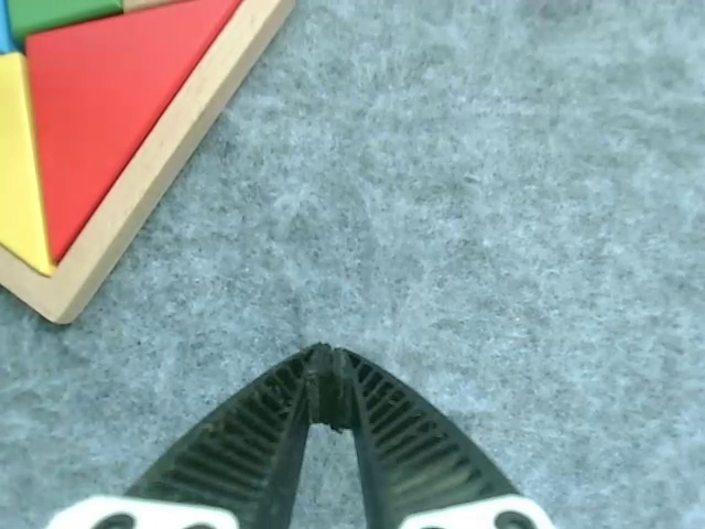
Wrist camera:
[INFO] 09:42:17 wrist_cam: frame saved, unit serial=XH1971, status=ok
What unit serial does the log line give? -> The unit serial in the log line is XH1971.
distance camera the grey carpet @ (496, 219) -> 14.2 cm
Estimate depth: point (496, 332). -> 13.9 cm
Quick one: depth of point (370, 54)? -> 14.9 cm
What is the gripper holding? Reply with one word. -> Nothing
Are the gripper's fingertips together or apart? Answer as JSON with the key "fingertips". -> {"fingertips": "together"}
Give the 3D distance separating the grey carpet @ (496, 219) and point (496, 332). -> 3.2 cm
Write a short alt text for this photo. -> Gripper beside a colourful wooden puzzle
